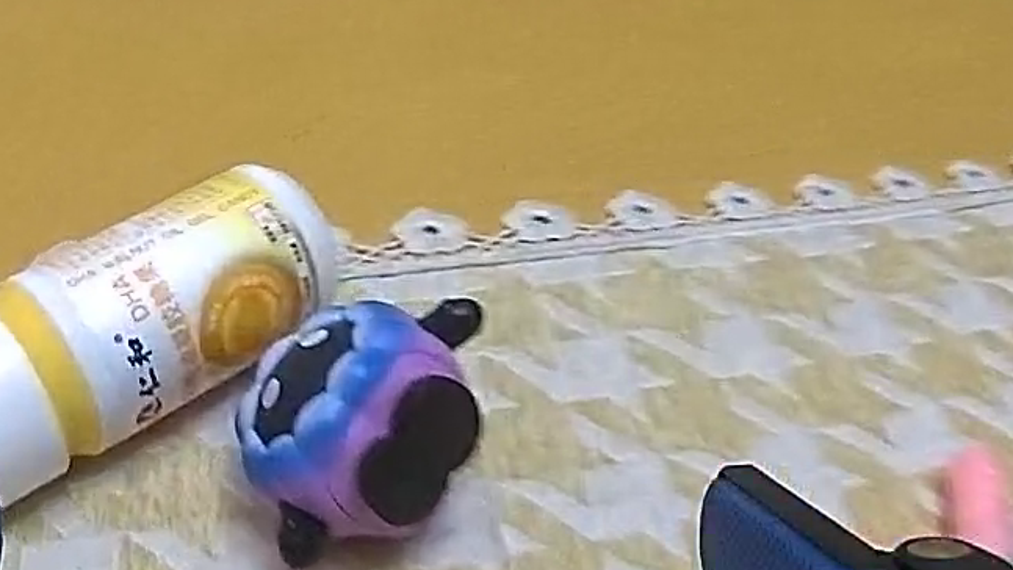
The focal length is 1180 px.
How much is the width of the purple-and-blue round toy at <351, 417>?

4.9cm wide.

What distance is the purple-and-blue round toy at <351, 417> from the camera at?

Looks like 23.0cm.

